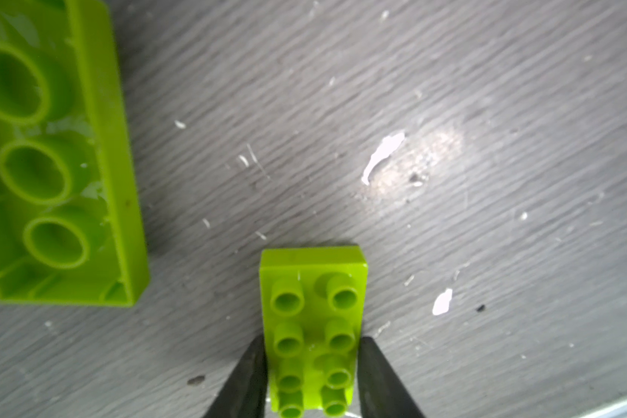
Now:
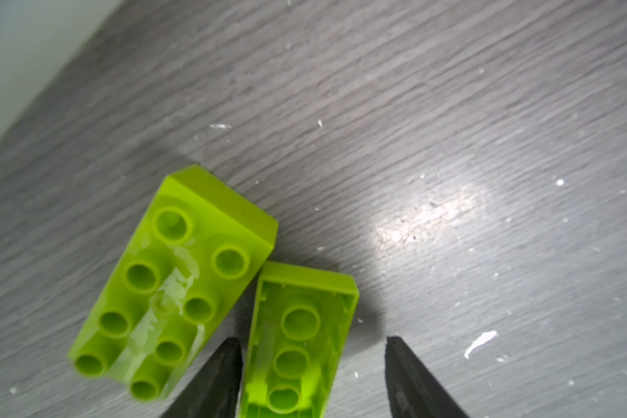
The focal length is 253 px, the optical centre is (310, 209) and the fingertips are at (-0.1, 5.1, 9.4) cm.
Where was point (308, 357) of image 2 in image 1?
[62, 166]
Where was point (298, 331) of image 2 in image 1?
[12, 105]
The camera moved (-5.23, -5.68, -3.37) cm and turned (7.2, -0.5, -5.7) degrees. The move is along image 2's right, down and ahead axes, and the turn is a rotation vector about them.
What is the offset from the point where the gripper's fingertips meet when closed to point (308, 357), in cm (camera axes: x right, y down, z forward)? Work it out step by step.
Same point in image 1: (62, 166)
Lens distortion: small
Without the rotation = (62, 166) rotated by (-7.2, 0.5, 5.7) degrees = (75, 175)
Shift in x = 75 - 308 = -233 px
Pixels from centre = 75 - 310 = -235 px
Depth = (focal length * move right - pixels from centre * move ahead) / shift = (253 * (-5.23) - (-235) * (-3.37)) / (-233) = (-1323.19 - 791.95) / (-233) = -2115.14 / (-233) = 9.1 cm
Right of the camera ≈ -0.1 cm
Down from the camera ≈ 5.0 cm
From the fingertips = (right, down, depth) - fingertips = (-0.1, 5.0, 9.1) - (-0.1, 5.1, 9.4) = (0.0, -0.1, -0.3) cm
Between the fingers? yes
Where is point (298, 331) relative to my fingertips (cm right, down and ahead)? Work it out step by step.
Same point in image 1: (12, 105)
Lens distortion: small
Without the rotation = (12, 105) rotated by (-7.2, 0.5, 5.7) degrees = (41, 115)
Shift in x = 41 - 298 = -257 px
Pixels from centre = 41 - 310 = -269 px
Depth = (focal length * move right - pixels from centre * move ahead) / shift = (253 * (-5.23) - (-269) * (-3.37)) / (-257) = (-1323.19 - 906.53) / (-257) = -2229.72 / (-257) = 8.7 cm
Right of the camera ≈ -0.4 cm
Down from the camera ≈ 3.9 cm
From the fingertips = (right, down, depth) - fingertips = (-0.4, 3.9, 8.7) - (-0.1, 5.1, 9.4) = (-0.3, -1.2, -0.7) cm
Between the fingers? maybe
